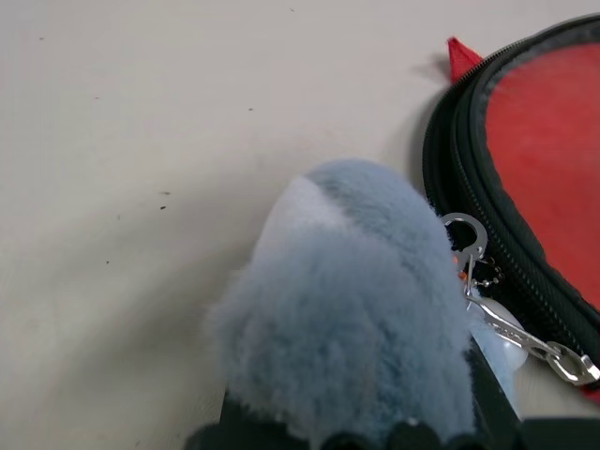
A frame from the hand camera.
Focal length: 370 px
(1) Determine the distance from the spot at <144, 108> to the spot at <193, 401>. In mm, please. Just the number.
Solution: 133
(2) Determine the distance from the spot at <567, 352> to the spot at <264, 252>. In mm, please. Just the number.
Solution: 77
(3) Determine the distance from the spot at <205, 212> to the spot at <500, 287>. In mm, please. Just the number.
Solution: 104
(4) What depth does the camera see the spot at <144, 108> at? In mm, please. Just the number.
Solution: 175
(5) How far away from the viewer does the spot at <581, 340> sit? In mm, please. Just the number.
Solution: 86
(6) Give me the depth of the spot at <205, 212>. In mm, please. Just the number.
Solution: 146
